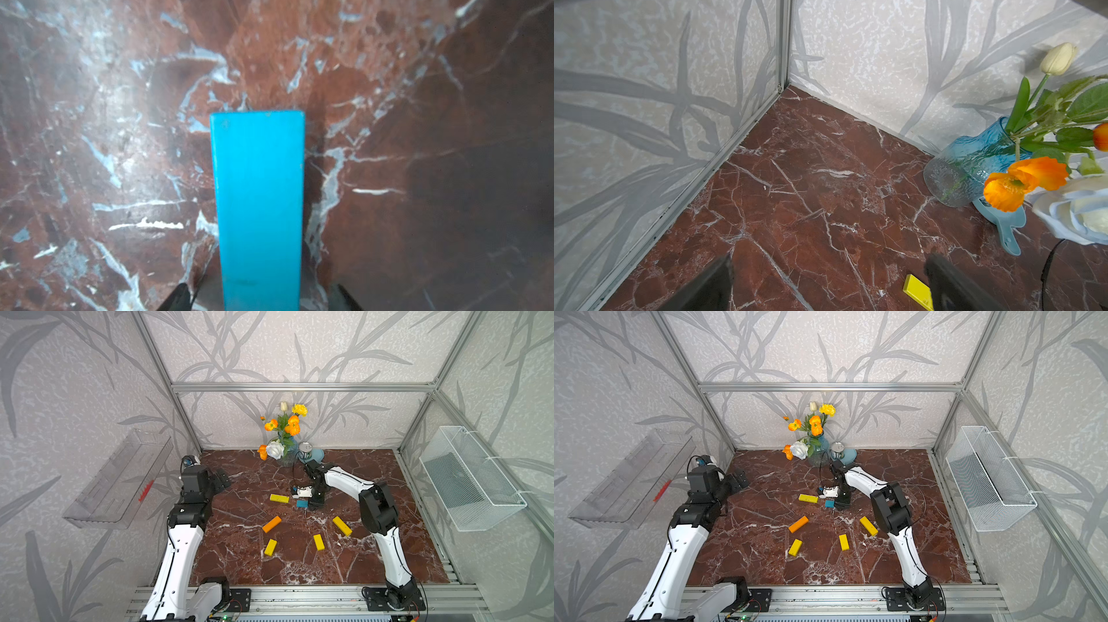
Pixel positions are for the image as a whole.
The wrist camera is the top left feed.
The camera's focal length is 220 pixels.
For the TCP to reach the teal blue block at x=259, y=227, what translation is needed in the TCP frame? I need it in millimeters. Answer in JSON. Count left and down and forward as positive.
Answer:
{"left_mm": 0, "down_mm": -36, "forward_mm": -3}
